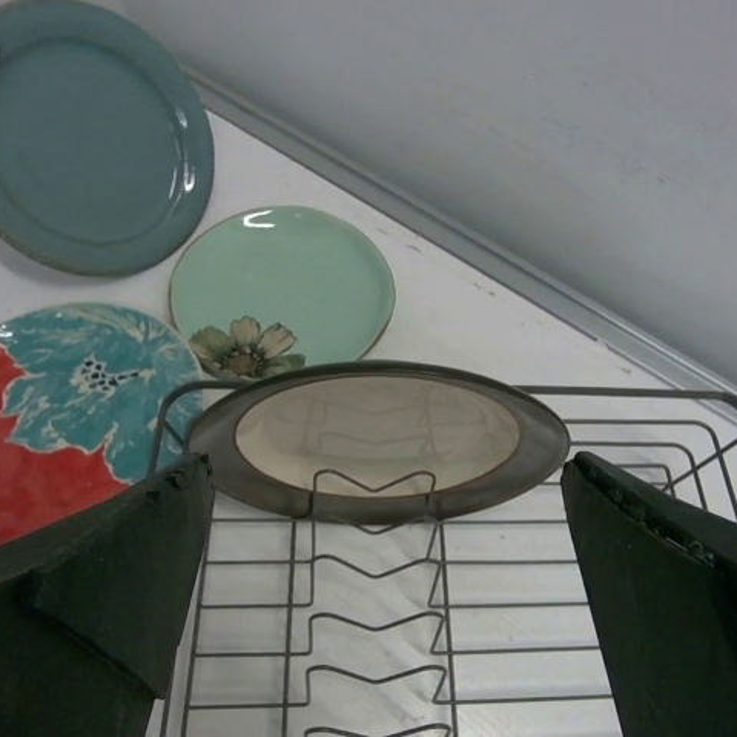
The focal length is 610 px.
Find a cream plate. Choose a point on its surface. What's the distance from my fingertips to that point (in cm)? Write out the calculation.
Where the fingertips would meet: at (386, 468), depth: about 14.9 cm
Cream plate: at (380, 438), depth: about 37.9 cm
Forward = object depth - fingertip depth = 37.9 - 14.9 = 23.0 cm
Right of the fingertips: about -0.7 cm
Down from the fingertips: about 1.8 cm
Distance = sqrt(forward^2 + right^2 + down^2) = sqrt(23.0^2 + (-0.7)^2 + 1.8^2) = 23.1 cm
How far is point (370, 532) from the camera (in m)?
0.447
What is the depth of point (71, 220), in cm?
51.3
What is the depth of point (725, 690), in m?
0.077
